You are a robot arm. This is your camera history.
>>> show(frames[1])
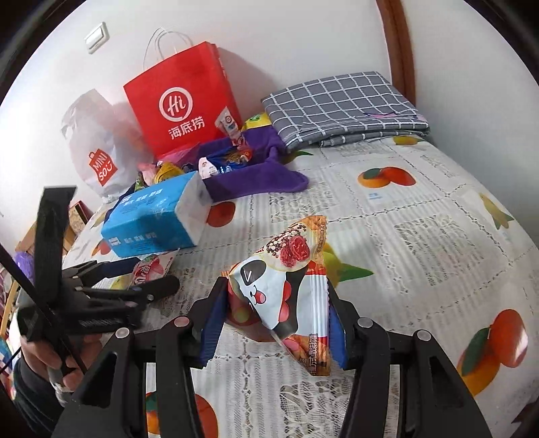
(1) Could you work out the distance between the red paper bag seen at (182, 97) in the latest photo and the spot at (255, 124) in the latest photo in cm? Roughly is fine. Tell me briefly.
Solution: About 18 cm, straight-line.
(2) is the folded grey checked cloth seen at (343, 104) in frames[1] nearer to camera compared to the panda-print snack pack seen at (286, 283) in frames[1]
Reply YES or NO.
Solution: NO
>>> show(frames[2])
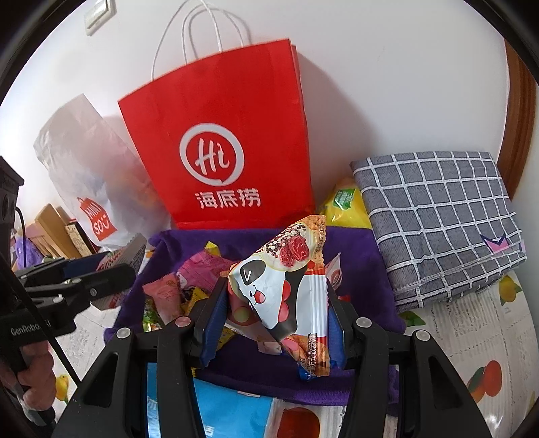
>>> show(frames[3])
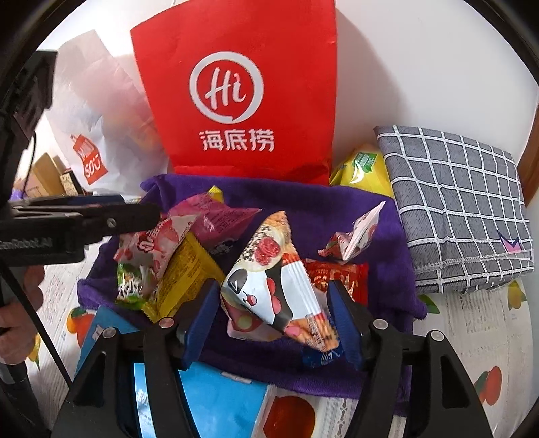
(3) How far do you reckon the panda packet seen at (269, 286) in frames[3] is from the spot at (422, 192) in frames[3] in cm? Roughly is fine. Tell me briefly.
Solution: Just about 21 cm.
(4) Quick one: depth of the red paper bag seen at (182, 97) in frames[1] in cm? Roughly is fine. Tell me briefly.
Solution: Somewhere near 36 cm.
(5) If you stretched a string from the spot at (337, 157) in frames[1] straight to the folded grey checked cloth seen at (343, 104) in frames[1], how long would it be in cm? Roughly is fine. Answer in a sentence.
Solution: I get 20 cm.
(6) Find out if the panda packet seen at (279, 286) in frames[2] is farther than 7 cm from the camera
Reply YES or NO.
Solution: YES
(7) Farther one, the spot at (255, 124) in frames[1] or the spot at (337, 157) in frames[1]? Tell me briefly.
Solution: the spot at (255, 124) in frames[1]
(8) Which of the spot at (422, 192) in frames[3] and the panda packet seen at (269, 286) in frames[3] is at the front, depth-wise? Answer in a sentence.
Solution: The panda packet seen at (269, 286) in frames[3] sits closer.
